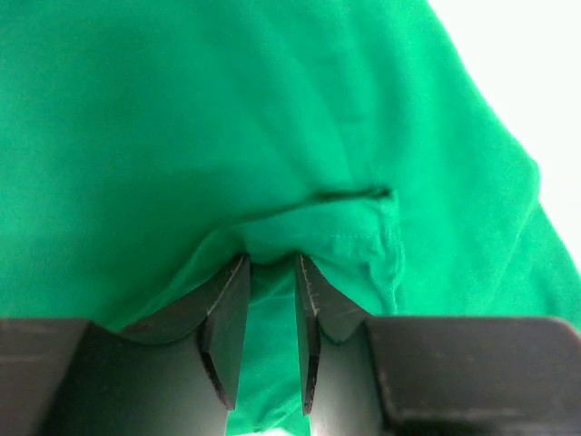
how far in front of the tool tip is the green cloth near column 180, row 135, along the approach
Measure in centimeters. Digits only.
2.0
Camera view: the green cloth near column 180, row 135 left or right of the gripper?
left
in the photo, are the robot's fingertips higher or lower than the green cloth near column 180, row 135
lower
